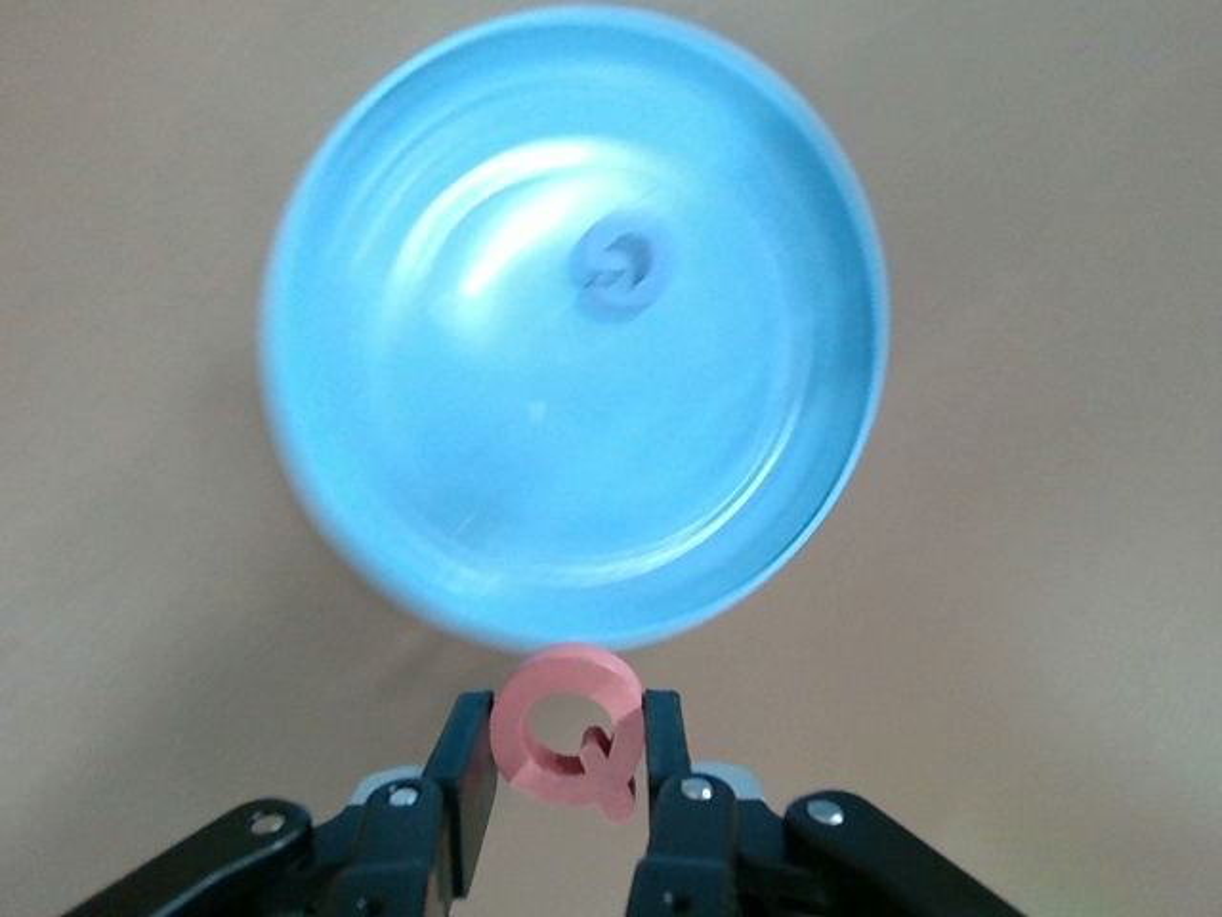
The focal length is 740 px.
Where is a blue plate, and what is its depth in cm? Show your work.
Pixel: (575, 310)
Opposite edges: (262, 328), (884, 328)
Span in the image = 884 - 262 = 622 px
Physical span ≈ 19.7 cm
Depth = focal length * physical span / span in the image = 740 * 19.7 / 622 = 23.4 cm
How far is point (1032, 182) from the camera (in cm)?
28.4
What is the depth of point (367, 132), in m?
0.208
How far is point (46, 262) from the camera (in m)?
0.214
